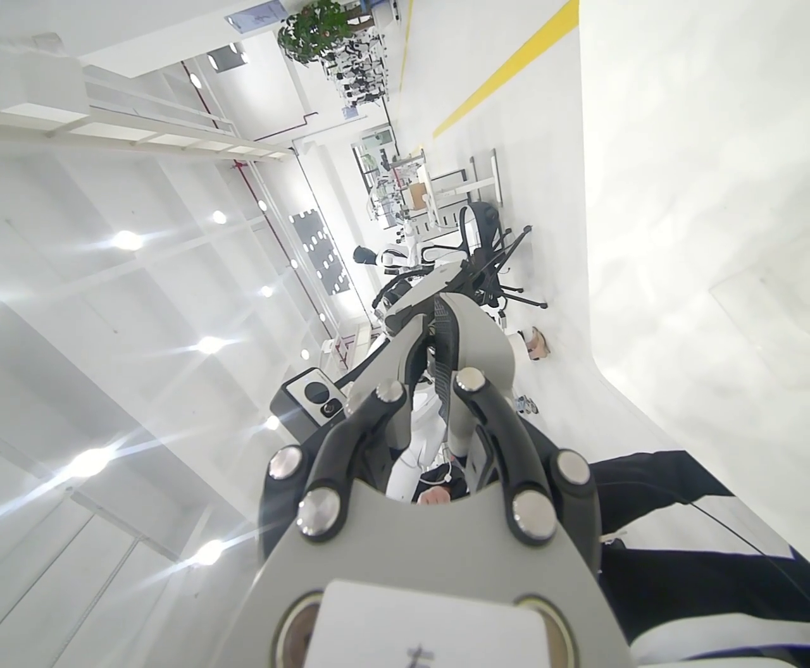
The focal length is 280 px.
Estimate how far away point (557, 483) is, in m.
0.07
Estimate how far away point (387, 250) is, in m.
2.71
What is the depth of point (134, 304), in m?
3.69
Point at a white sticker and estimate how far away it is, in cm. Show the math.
Location: (367, 625)
Endpoints: (316, 624), (543, 624)
Span in pixels = 543 − 316 = 227 px
Physical span ≈ 3.6 cm
Depth = focal length × physical span ÷ span in pixels = 280 × 3.6 ÷ 227 = 4.4 cm
